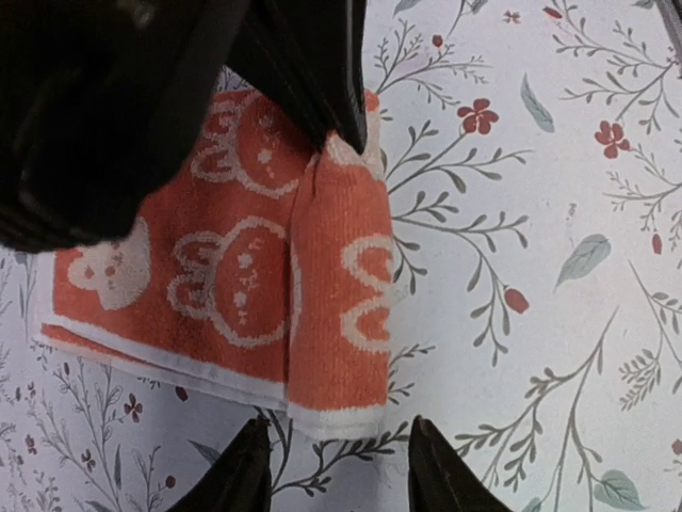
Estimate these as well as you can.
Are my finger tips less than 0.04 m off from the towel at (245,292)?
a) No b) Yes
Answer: a)
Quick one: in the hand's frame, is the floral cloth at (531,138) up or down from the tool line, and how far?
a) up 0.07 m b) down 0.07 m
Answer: a)
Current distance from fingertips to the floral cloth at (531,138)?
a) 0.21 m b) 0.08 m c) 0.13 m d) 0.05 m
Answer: c)
